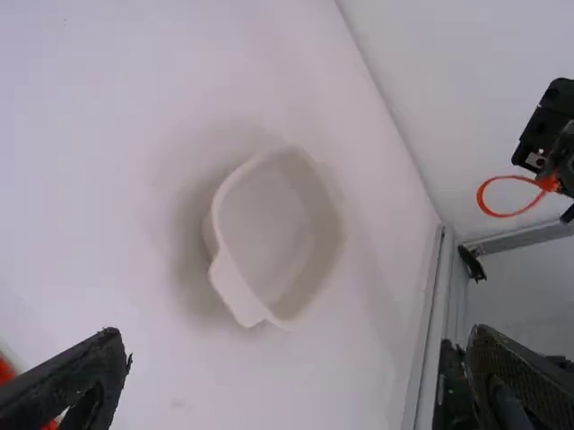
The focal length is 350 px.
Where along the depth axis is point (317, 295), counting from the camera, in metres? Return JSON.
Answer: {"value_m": 0.342}
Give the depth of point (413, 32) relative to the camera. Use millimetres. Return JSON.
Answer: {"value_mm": 801}
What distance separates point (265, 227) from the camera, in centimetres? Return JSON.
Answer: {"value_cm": 36.4}
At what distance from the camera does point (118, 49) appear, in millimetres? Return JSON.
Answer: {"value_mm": 289}
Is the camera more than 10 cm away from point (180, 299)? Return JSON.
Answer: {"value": true}
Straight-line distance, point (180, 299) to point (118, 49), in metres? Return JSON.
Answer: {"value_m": 0.213}
